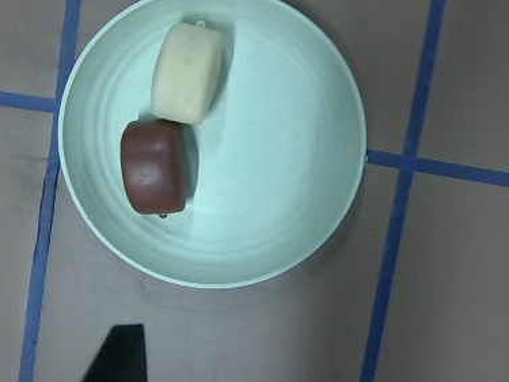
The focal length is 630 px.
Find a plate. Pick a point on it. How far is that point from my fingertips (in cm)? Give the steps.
Where the fingertips would meet: pixel (333, 336), depth ≈ 16.0 cm
Plate: pixel (276, 148), depth ≈ 41.6 cm
Ahead = object depth - fingertip depth = 41.6 - 16.0 = 25.6 cm
Right of the fingertips ≈ -1.9 cm
Down from the fingertips ≈ -3.1 cm
Distance = √(ahead² + right² + down²) = √(25.6² + (-1.9)² + (-3.1)²) = 25.9 cm
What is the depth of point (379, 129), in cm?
41.8
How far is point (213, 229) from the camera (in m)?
0.423
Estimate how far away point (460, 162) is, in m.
0.421
